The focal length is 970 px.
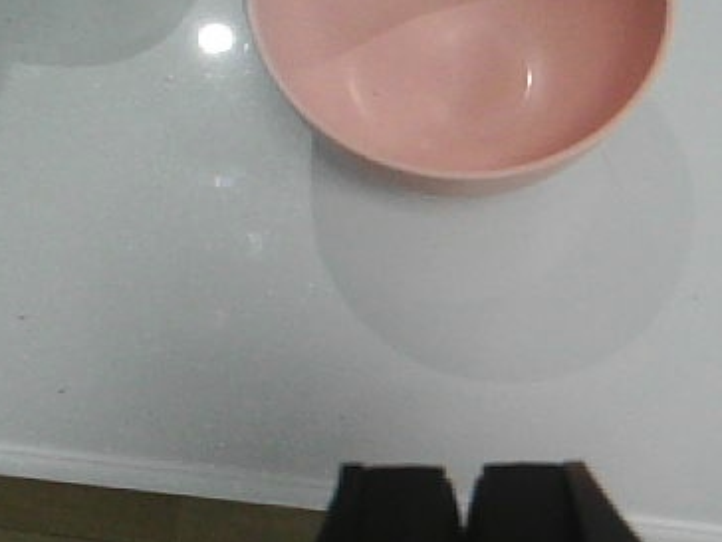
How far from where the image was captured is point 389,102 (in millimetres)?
344

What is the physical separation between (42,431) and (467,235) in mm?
152

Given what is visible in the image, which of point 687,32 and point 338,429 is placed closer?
point 338,429

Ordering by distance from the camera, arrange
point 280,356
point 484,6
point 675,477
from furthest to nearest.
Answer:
1. point 484,6
2. point 280,356
3. point 675,477

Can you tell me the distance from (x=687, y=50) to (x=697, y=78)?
12 mm

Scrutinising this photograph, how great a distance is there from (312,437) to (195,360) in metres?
0.047

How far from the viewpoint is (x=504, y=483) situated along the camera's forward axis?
10.4 centimetres

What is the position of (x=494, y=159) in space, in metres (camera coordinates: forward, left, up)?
(0.332, -0.046, 0.038)

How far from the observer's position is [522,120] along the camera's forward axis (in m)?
0.337

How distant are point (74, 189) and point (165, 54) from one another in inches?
2.40

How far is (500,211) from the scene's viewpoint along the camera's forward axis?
1.120ft

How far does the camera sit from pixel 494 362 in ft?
1.058

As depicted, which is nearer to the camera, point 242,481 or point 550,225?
point 242,481

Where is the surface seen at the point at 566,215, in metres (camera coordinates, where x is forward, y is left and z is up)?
(0.339, -0.073, 0.020)

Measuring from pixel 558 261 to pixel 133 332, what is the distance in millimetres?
145

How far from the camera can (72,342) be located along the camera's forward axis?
33.2cm

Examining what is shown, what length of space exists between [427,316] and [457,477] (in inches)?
2.16

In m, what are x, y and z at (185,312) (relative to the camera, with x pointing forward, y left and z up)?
(0.334, 0.058, -0.014)

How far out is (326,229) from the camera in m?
0.343

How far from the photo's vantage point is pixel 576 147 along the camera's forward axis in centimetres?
27.6

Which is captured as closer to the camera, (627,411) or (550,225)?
(627,411)

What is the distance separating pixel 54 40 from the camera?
0.373 meters

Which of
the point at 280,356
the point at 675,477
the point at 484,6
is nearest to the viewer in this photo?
the point at 675,477
